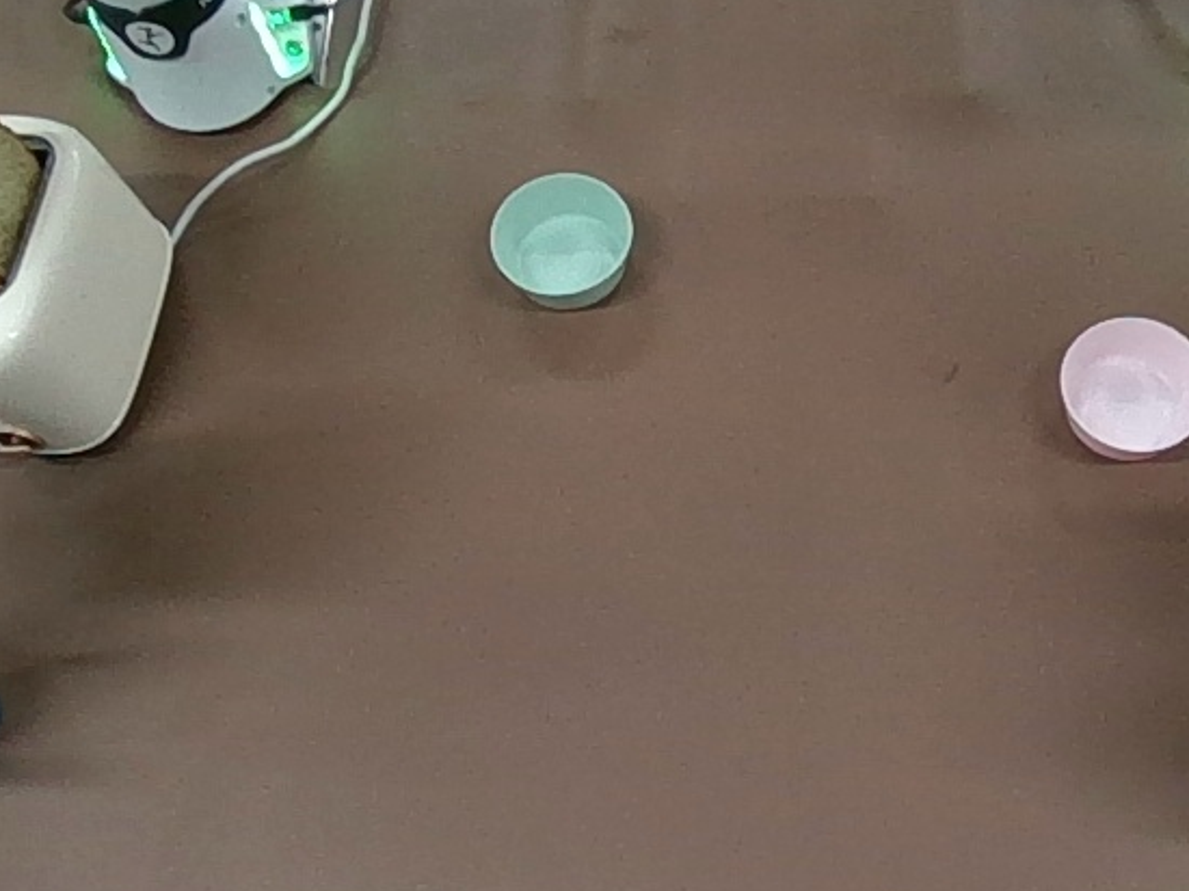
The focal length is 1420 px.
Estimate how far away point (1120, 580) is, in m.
1.128
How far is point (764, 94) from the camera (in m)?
1.289
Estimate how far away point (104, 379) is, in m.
1.178
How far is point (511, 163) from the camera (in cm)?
128.2
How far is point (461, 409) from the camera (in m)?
1.199
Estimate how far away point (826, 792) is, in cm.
107.6
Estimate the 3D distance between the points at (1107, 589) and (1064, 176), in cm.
39.1
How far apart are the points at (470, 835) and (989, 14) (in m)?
0.867
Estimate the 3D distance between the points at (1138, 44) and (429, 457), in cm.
74.6
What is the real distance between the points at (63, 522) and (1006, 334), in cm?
79.9
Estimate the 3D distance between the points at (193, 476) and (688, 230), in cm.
46.7
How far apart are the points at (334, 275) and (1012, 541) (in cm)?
63.1
